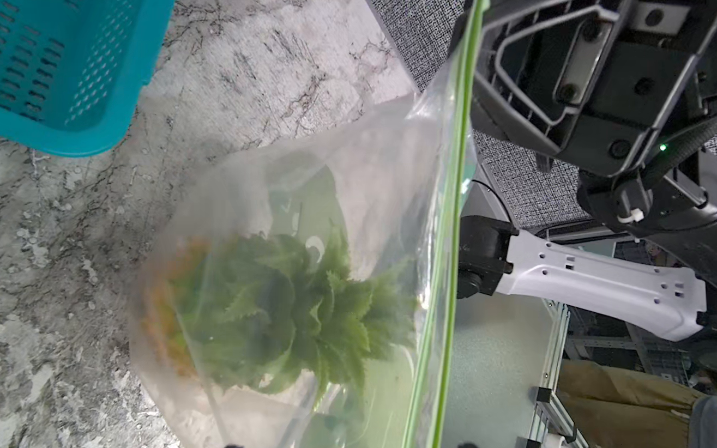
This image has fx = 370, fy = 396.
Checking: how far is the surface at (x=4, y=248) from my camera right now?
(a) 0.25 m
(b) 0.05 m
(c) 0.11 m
(a) 0.25 m
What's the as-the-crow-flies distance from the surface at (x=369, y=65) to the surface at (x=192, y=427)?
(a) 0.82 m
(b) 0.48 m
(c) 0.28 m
(b) 0.48 m
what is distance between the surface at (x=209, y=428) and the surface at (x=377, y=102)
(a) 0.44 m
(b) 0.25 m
(a) 0.44 m
